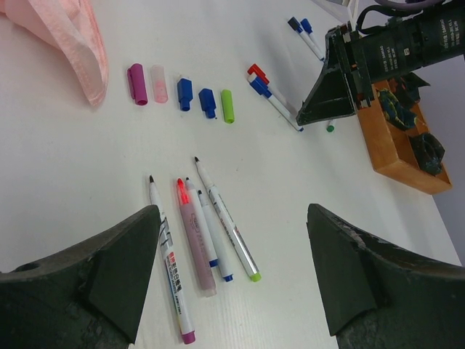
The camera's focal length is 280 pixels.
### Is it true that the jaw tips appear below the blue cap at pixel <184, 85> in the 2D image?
yes

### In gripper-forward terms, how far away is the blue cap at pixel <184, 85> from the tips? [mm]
186 millimetres

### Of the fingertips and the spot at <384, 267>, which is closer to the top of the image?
the fingertips

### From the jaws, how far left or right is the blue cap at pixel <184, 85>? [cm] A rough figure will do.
5 centimetres to the left

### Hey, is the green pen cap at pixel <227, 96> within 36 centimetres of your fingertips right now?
yes

